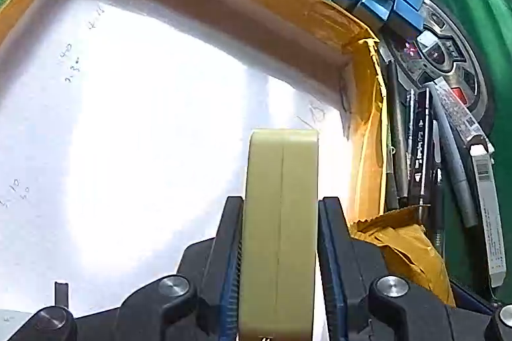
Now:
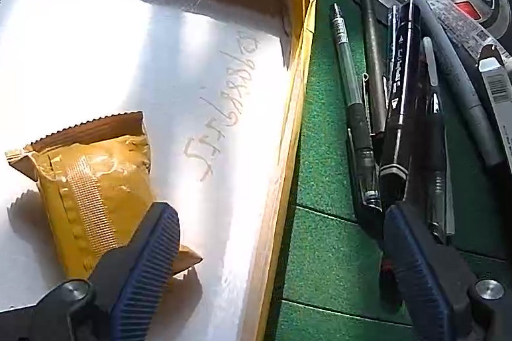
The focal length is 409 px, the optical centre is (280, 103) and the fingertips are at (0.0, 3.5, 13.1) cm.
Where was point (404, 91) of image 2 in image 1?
[424, 168]
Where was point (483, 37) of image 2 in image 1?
[470, 122]
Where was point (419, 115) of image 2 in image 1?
[431, 187]
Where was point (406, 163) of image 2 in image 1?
[425, 225]
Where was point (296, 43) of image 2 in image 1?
[361, 123]
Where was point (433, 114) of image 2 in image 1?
[437, 185]
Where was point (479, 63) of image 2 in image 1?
[470, 147]
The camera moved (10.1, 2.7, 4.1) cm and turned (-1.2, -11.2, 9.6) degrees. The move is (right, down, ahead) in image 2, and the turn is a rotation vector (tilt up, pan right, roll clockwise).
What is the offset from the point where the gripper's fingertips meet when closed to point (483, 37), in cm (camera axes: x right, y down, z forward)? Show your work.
Same point in image 1: (470, 122)
Lens distortion: significant, but it mostly cancels in the depth
Corrected for the turn = (470, 122) rotated by (1.2, 11.2, -9.6) degrees = (578, 72)
Disparity in x = 578 - 483 = 95 px
Pixels from centre = 578 - 280 = 298 px
Depth = (focal length * move right - pixels from centre * move ahead) / disparity = (409 * 10.1 - 298 * 4.1) / 95 = (4130.9 - 1221.8) / 95 = 2909.1 / 95 = 30.6 cm
Right of the camera ≈ 16.8 cm
Down from the camera ≈ -5.5 cm
From the fingertips = (right, down, depth) - fingertips = (16.8, -5.5, 30.6) - (0.0, 3.5, 13.1) = (16.8, -9.0, 17.5) cm
If I closed now, would that point be between the fingertips? no
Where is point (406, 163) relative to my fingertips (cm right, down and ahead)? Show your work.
Same point in image 1: (425, 225)
Lens distortion: too large to triangulate
Estimated depth ≈ 20.5 cm
Right of the camera ≈ 6.6 cm
Down from the camera ≈ 3.1 cm
From the fingertips = (right, down, depth) - fingertips = (6.6, 3.1, 20.5) - (0.0, 3.5, 13.1) = (6.6, -0.4, 7.4) cm
If I closed now, would that point be between the fingertips? no
